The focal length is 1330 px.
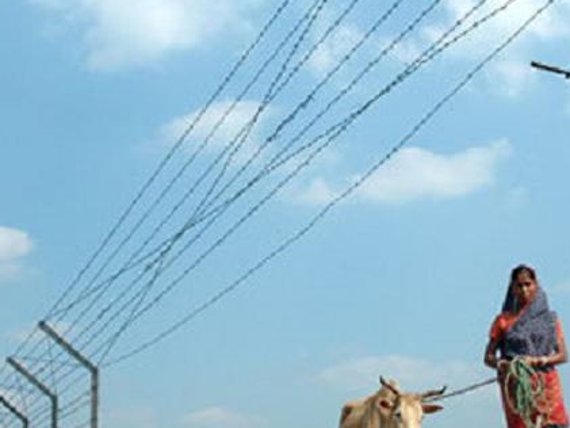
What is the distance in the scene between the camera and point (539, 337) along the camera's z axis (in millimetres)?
8427

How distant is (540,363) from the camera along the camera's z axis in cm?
831

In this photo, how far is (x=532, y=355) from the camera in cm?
837

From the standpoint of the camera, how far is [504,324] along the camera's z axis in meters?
8.54

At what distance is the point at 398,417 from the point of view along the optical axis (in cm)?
1158

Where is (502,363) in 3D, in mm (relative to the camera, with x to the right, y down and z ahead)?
(1372, 942, 8305)

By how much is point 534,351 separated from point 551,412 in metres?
0.40

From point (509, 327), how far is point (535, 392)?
0.51 m

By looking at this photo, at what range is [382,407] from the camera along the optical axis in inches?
467

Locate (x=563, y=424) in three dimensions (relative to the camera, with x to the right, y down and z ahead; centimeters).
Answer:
(177, 133, 835)

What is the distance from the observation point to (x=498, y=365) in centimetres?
837

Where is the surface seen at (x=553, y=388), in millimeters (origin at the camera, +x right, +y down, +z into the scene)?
(1697, 1101, 8343)

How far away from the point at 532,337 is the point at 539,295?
32 cm

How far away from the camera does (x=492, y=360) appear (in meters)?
8.48

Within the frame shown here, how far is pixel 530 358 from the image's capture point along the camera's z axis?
326 inches

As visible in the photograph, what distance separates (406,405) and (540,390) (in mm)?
3544
